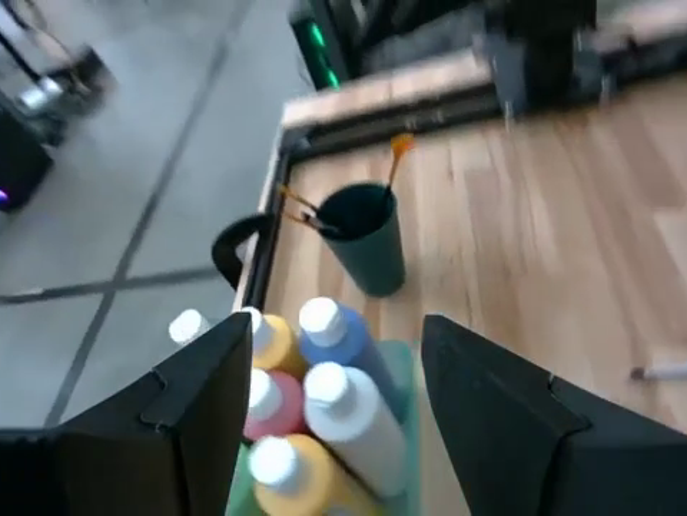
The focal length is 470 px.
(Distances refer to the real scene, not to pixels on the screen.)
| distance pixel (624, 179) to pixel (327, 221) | 0.32 m |
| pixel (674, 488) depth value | 0.05 m |
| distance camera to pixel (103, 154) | 2.97 m |
